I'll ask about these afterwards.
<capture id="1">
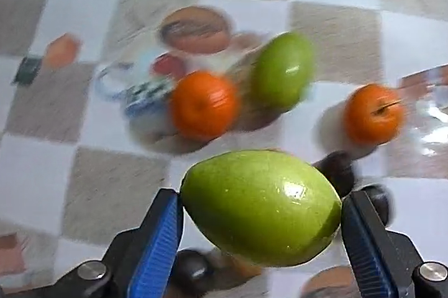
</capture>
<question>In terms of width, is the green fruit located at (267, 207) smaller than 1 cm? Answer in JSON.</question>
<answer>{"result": false}</answer>
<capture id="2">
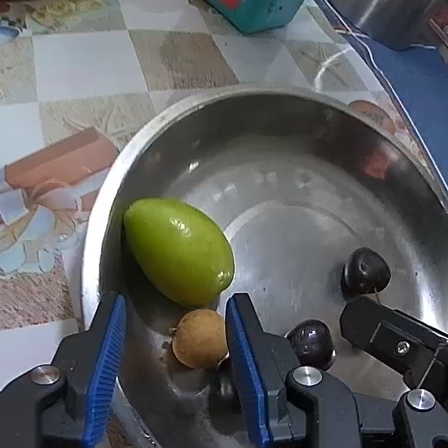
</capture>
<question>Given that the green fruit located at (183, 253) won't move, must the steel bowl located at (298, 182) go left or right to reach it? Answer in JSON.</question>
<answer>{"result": "left"}</answer>
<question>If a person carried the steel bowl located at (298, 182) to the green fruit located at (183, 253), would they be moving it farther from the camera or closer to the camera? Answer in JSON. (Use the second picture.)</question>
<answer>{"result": "closer"}</answer>
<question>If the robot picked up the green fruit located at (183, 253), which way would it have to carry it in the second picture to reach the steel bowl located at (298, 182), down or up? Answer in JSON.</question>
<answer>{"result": "up"}</answer>
